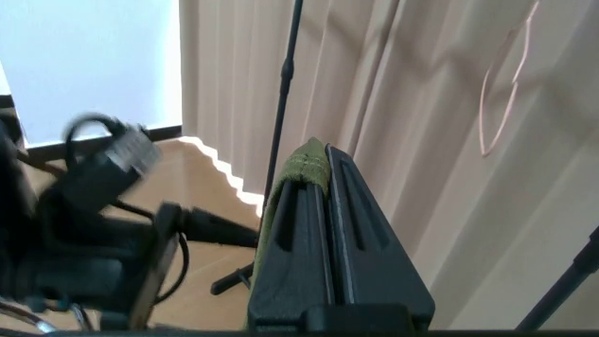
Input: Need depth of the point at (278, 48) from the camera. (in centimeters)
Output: 102 centimeters.
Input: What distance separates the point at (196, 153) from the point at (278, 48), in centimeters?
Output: 98 centimeters.
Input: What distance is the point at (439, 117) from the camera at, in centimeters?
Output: 73 centimeters.
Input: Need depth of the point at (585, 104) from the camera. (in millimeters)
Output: 553 millimeters.
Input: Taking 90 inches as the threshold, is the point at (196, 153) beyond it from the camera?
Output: No.
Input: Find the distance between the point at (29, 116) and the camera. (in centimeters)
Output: 158 centimeters.
